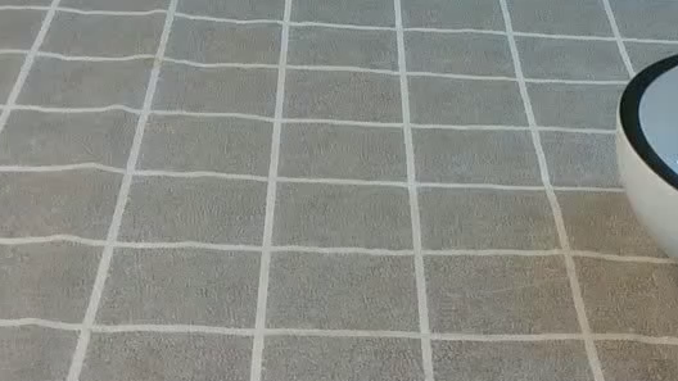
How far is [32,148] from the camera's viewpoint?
16.54 inches

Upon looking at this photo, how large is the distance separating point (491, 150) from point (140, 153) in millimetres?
126

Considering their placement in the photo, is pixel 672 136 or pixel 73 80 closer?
pixel 672 136

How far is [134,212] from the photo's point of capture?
1.280 ft

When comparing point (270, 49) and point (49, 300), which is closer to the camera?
point (49, 300)

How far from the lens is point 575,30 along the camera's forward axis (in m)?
0.508

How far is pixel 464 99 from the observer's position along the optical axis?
1.492 ft

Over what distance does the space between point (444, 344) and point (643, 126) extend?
89 mm

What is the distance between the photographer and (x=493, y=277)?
36.6 cm

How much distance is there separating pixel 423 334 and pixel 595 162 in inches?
4.60

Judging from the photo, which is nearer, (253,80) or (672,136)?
(672,136)

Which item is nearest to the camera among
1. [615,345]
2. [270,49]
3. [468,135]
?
[615,345]

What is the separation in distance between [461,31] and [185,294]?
8.08 inches

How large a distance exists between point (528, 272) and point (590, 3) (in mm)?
207

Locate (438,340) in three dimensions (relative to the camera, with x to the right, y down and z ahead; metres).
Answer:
(0.029, 0.044, 0.341)

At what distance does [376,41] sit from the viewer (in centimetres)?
49.3

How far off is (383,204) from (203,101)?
93mm

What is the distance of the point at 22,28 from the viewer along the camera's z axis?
1.613 ft

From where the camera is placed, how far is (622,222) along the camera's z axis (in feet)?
1.278

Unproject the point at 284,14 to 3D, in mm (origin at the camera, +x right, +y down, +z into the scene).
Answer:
(-24, -77, 511)

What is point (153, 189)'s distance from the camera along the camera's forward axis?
15.80 inches

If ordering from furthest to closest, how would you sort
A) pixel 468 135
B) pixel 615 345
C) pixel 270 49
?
pixel 270 49 → pixel 468 135 → pixel 615 345

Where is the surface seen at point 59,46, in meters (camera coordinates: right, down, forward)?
(-0.112, -0.058, 0.480)
